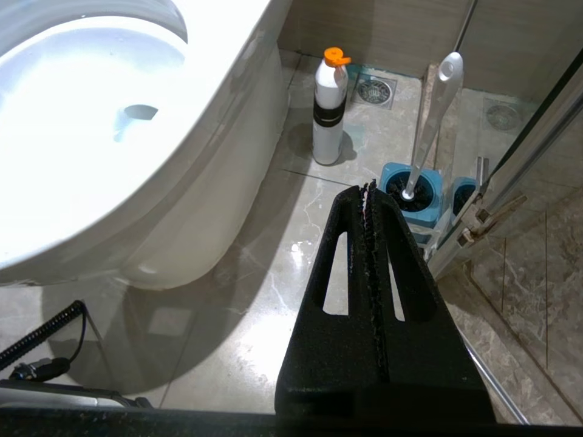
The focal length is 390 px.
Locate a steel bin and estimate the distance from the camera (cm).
No steel bin in view.
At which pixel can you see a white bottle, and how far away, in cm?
328,109, 69.7 centimetres
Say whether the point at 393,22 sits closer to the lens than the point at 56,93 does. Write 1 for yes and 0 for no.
0
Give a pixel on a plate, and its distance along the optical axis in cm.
Not in this picture.
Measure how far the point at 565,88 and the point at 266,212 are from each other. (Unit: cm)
59.2 centimetres.
